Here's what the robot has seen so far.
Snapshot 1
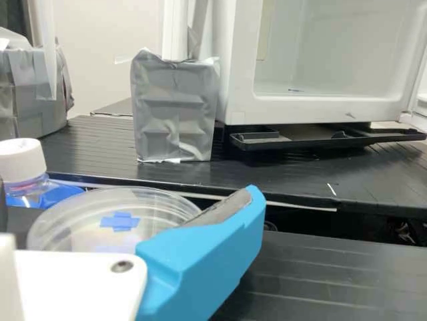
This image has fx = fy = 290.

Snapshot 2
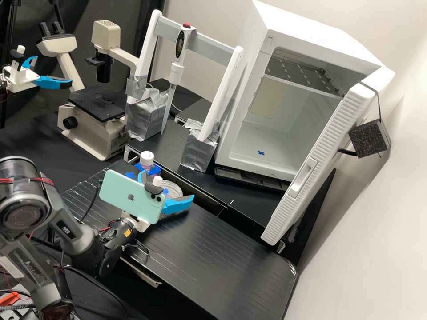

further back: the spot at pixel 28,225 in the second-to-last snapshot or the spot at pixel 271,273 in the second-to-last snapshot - the spot at pixel 28,225 in the second-to-last snapshot
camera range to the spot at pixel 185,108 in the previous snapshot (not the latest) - 13 inches
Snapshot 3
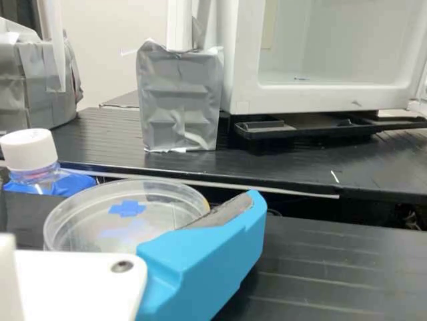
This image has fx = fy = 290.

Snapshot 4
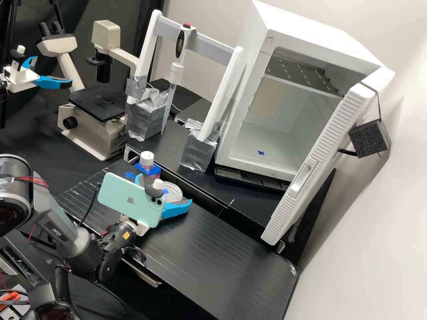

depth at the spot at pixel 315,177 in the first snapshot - 13 inches
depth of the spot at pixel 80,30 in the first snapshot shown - 39 inches
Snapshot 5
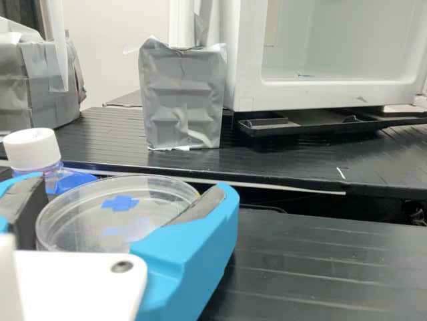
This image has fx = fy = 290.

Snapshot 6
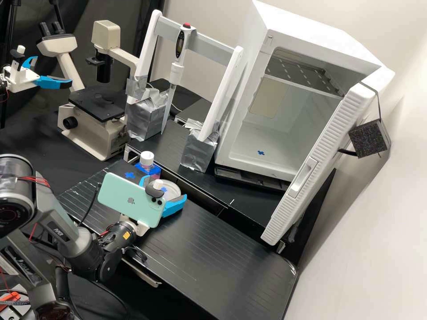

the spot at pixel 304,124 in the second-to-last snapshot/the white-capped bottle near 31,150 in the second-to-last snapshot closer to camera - the white-capped bottle near 31,150 in the second-to-last snapshot
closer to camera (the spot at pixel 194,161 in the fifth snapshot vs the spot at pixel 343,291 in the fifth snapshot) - the spot at pixel 343,291 in the fifth snapshot
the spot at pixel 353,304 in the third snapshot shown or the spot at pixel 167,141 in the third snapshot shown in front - the spot at pixel 353,304 in the third snapshot shown
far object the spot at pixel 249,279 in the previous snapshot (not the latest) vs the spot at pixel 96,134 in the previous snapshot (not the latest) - the spot at pixel 96,134 in the previous snapshot (not the latest)
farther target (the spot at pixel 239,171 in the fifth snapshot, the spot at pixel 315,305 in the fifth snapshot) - the spot at pixel 239,171 in the fifth snapshot
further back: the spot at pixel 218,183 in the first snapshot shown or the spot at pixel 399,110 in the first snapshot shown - the spot at pixel 399,110 in the first snapshot shown
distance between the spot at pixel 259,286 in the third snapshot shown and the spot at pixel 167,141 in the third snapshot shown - 9 inches
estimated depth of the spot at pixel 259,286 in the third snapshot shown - 6 inches
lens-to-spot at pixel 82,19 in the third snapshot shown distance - 39 inches
